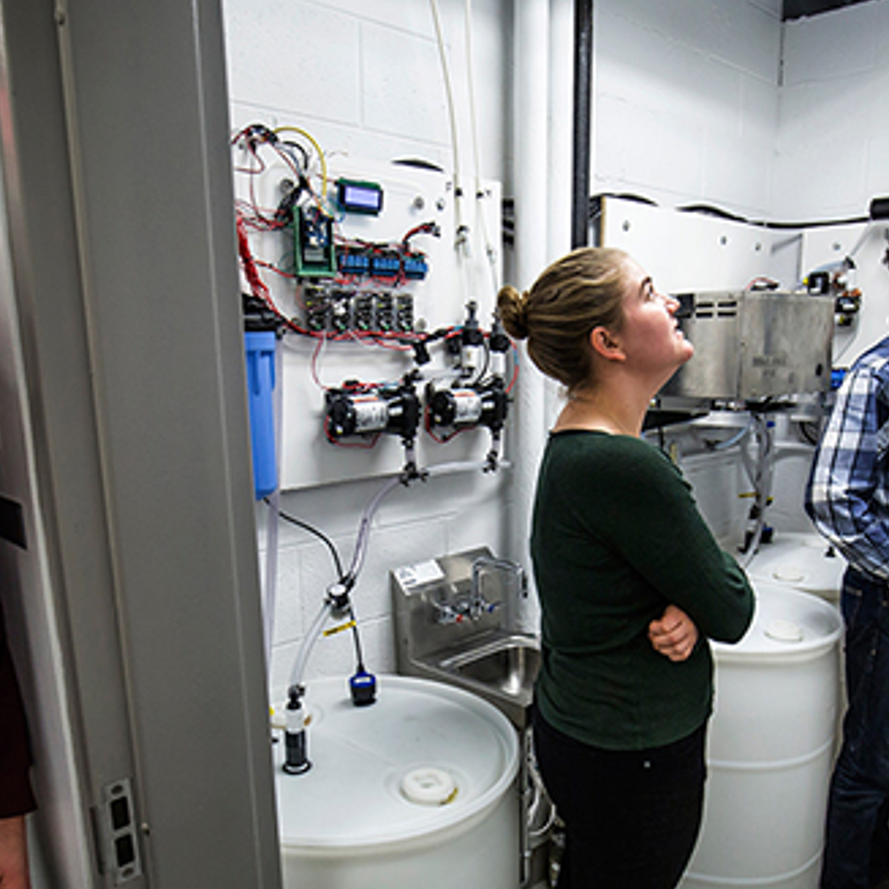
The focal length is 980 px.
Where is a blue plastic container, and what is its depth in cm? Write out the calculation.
Pixel: (262, 406)
Edges: (259, 330), (265, 496)
Span in pixels = sqrt((265 - 259)^2 + (496 - 330)^2) = 166 px
Real span: about 30.3 cm
Depth = focal length * real span / span in pixels = 980 * 30.3 / 166 = 178.9 cm
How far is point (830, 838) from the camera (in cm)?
238.0
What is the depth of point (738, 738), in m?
2.20
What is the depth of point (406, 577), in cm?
238.9
